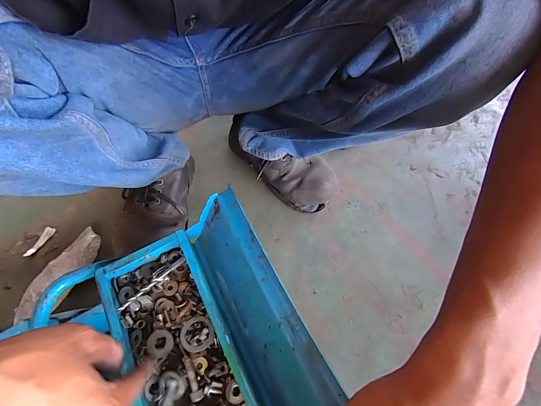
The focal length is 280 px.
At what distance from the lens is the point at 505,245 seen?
0.558 feet

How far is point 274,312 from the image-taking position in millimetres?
245

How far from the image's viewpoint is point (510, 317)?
160mm

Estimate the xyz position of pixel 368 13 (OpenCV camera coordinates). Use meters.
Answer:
(0.080, -0.154, 0.229)

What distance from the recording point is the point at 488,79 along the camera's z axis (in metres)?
0.212

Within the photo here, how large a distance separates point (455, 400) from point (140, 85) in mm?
379

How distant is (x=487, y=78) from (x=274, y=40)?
0.682ft

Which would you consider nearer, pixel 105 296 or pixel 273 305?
pixel 273 305

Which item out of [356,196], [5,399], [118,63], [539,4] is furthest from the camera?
[356,196]

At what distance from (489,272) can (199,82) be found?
392 mm

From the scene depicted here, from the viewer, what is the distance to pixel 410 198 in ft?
1.915

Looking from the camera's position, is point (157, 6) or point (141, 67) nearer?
point (157, 6)

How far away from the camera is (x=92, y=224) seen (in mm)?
532

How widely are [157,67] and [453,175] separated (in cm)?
61.3

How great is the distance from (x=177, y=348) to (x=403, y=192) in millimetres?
511

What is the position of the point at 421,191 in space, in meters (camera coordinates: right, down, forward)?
(0.319, -0.024, 0.592)

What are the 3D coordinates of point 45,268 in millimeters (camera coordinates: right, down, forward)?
(-378, 110, 471)

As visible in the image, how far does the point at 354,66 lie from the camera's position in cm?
24.4

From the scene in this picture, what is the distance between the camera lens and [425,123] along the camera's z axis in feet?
0.866

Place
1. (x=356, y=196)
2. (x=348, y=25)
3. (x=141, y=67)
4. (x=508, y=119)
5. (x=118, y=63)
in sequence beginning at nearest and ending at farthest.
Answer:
(x=508, y=119), (x=348, y=25), (x=118, y=63), (x=141, y=67), (x=356, y=196)

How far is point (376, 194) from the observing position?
1.909 ft

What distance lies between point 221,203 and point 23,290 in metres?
0.427

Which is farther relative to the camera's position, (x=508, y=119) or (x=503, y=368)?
(x=508, y=119)
